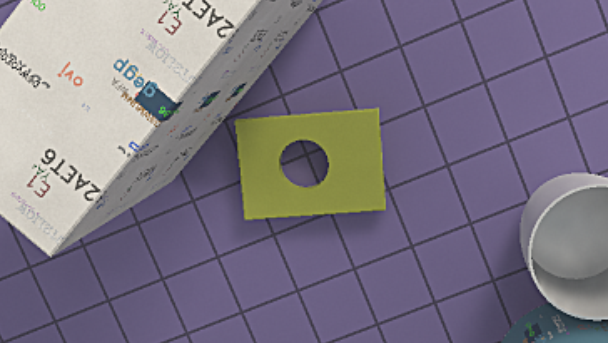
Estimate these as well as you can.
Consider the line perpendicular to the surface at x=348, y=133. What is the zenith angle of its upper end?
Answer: About 0°.
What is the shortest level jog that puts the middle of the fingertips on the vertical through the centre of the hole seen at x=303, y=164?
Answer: About 4.6 centimeters.
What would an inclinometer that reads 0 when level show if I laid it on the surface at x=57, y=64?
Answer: About 0°.
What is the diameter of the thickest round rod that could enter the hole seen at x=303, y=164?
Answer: About 2.4 centimeters.
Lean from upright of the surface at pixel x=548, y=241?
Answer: About 90°.
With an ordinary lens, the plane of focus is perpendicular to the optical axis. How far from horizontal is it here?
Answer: About 9°.
